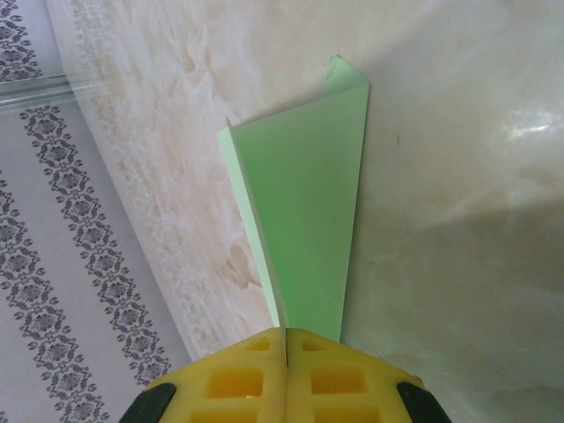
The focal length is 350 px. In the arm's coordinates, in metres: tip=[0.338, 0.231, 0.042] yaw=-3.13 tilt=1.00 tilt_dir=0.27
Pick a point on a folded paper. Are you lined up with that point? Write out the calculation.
Folded paper: pixel (304, 211)
Going straight down, the gripper lands at: (367, 294)
Offset right in the picture ~ -0.020 m
Offset up in the picture ~ 0.024 m
Picture right, in the arm's axes = (cos(yaw), sin(yaw)) = (cos(-3.13), sin(-3.13)) = (-1.000, -0.012)
Picture up, in the arm's axes = (-sin(yaw), cos(yaw)) = (0.012, -1.000)
Move = offset right * picture right + offset up * picture up = -0.020 * (-1.000, -0.012) + 0.024 * (0.012, -1.000) = (0.020, -0.024) m
Target = tip + move = (0.338, 0.231) + (0.020, -0.024) = (0.358, 0.207) m
Length of the move = sqrt(0.020**2 + (-0.024)**2) = 0.031 m
Lined up (within 0.02 m)? 0.031 >= 0.02, so no
